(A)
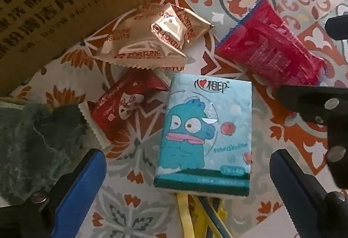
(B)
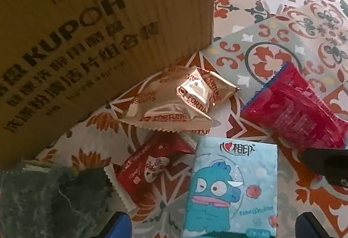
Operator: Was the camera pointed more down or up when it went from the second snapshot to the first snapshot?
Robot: Down
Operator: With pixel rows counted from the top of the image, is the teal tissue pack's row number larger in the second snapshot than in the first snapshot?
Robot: Yes
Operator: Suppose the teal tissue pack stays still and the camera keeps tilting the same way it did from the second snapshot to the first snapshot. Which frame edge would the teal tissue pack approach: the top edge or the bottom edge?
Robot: The top edge
